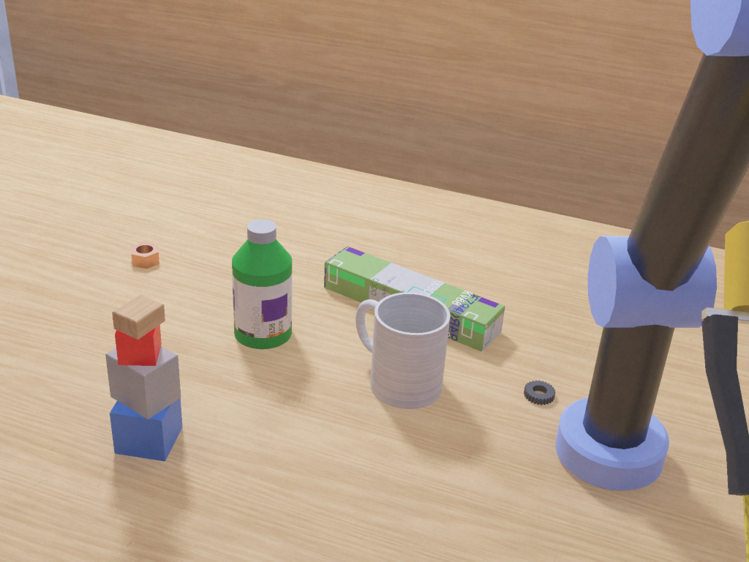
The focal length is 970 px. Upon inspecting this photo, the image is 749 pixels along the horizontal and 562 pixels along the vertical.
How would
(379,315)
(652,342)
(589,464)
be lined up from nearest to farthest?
(652,342)
(589,464)
(379,315)

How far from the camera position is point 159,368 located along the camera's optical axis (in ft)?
2.801

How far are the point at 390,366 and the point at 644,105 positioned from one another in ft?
2.289

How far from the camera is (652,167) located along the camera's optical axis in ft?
4.819

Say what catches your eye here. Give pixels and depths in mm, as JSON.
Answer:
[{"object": "bottle", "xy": [262, 288], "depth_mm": 1005}, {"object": "mug", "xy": [406, 355], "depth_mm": 939}]

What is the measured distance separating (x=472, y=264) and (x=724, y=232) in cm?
48.7

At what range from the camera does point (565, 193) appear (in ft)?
5.054

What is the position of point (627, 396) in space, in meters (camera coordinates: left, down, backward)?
(-0.223, 0.102, -0.856)

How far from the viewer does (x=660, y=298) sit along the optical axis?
2.592 feet

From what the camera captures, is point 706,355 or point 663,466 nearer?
point 706,355

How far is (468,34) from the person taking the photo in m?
1.470

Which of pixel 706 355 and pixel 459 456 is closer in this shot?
pixel 706 355

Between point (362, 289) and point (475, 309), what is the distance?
0.138m

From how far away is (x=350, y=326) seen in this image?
1.091m

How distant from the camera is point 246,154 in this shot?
4.782 feet

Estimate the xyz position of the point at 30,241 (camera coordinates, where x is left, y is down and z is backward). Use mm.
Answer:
(431, -50, -1214)

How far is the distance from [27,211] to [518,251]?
0.645 metres

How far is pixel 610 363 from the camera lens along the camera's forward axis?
0.850m
